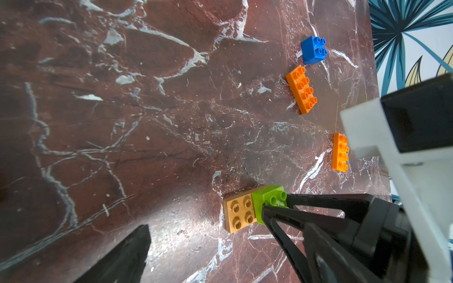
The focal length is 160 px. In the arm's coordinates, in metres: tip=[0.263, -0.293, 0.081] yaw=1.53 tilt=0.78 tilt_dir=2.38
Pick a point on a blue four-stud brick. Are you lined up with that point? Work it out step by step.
Blue four-stud brick: at (313, 50)
Spot straight below the gripper: (187, 203)
Offset right in the image ~ 0.189 m
Offset up in the image ~ 0.196 m
Image right, in the arm's axes = (cos(yaw), sin(yaw)) = (cos(1.53), sin(1.53)) = (0.041, 0.999)
Image up, in the arm's axes = (-sin(yaw), cos(yaw)) = (-0.999, 0.041)
Move = offset right * image right + offset up * image up = 0.189 * (0.041, 0.999) + 0.196 * (-0.999, 0.041) = (-0.188, 0.197) m
New position = tip + move = (0.263, -0.293) + (-0.188, 0.197) = (0.075, -0.096) m
Length of the move = sqrt((-0.188)**2 + 0.197**2) = 0.272 m
Lined up (within 0.02 m)? 0.272 >= 0.02, so no
